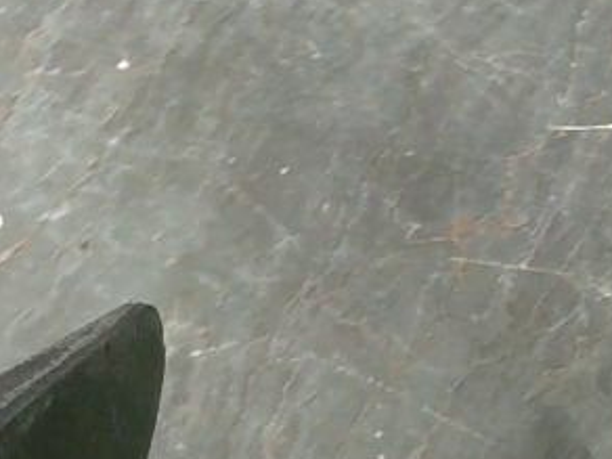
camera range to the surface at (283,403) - 422 millimeters
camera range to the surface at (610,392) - 424 millimeters
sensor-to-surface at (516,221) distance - 447 millimeters
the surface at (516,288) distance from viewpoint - 437 millimeters
